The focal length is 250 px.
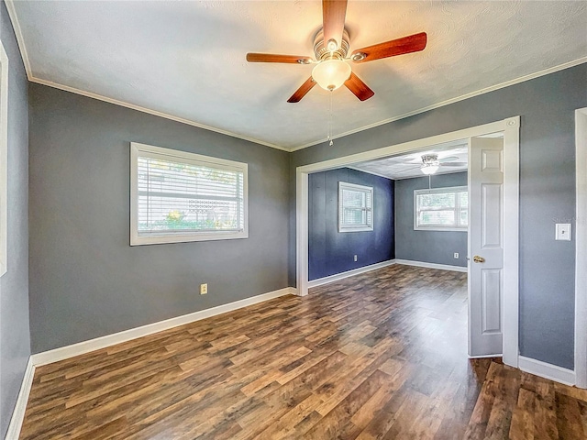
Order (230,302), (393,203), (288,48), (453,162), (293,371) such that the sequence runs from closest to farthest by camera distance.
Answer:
(288,48) → (293,371) → (230,302) → (453,162) → (393,203)

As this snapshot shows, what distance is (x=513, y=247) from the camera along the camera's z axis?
2.16m

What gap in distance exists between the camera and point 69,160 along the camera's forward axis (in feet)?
7.68

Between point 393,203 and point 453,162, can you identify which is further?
point 393,203

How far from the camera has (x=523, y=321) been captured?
7.03 ft

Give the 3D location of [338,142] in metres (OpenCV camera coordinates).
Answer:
(0.66, -1.13, 3.58)

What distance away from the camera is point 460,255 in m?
6.04

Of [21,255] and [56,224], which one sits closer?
[21,255]

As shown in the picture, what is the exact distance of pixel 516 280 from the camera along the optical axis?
2.15 metres

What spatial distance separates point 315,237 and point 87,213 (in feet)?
11.4

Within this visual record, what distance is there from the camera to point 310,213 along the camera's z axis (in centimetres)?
479

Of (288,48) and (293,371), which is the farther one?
(293,371)

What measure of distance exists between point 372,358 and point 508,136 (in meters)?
2.37

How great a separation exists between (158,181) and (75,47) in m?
1.38

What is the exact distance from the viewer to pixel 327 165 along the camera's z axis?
374 centimetres

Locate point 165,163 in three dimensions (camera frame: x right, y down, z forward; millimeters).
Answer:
(-1543, -680, 2959)

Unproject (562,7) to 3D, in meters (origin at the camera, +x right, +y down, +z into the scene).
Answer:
(1.58, -1.24, 1.44)

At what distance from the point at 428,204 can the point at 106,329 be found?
7.08 metres

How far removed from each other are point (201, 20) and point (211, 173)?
202 centimetres

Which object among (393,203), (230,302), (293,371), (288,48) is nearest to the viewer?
(288,48)

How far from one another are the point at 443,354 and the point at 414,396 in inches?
31.9

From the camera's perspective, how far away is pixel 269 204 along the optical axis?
405 cm

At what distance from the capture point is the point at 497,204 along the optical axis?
2350 mm
